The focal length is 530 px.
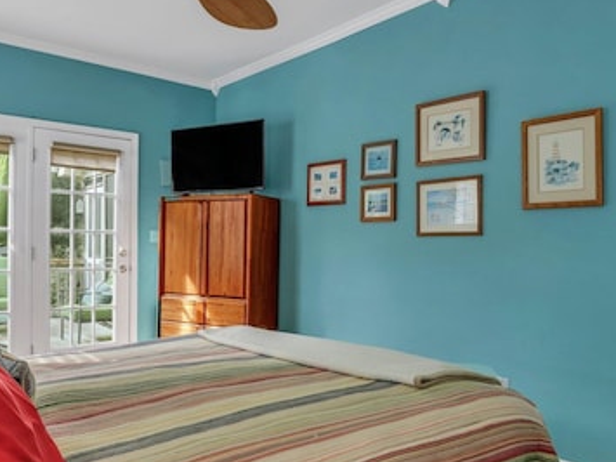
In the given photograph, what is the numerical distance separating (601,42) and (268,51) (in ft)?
8.38

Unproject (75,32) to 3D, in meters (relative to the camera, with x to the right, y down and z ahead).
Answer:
(-1.73, -1.47, 3.89)

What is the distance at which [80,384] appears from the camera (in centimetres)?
164

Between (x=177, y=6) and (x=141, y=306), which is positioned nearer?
(x=177, y=6)

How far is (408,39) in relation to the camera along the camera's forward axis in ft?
11.4

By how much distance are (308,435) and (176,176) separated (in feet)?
11.7

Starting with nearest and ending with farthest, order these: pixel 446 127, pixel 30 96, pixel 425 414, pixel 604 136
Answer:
pixel 425 414 → pixel 604 136 → pixel 446 127 → pixel 30 96

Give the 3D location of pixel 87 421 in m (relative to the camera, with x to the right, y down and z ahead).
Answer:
(-0.57, 0.49, 1.34)

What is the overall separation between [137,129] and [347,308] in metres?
2.44

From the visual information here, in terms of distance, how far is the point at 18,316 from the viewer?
12.9 ft

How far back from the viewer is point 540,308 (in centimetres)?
279

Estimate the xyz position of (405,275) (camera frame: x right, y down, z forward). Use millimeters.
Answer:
(630, 290, 3455)

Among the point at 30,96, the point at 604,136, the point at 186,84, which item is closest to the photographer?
the point at 604,136

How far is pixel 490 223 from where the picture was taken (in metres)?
3.01

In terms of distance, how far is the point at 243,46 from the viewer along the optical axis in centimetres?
424

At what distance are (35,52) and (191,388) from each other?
353 centimetres

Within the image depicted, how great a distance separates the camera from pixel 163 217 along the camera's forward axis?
4456mm

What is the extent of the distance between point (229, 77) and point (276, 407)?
13.2 feet

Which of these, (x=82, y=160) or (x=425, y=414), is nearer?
(x=425, y=414)

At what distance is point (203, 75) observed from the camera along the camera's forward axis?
4.96 metres

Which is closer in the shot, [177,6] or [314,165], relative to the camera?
[177,6]

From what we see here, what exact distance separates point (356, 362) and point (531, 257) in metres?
1.37

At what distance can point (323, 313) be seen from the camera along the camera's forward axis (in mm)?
4027
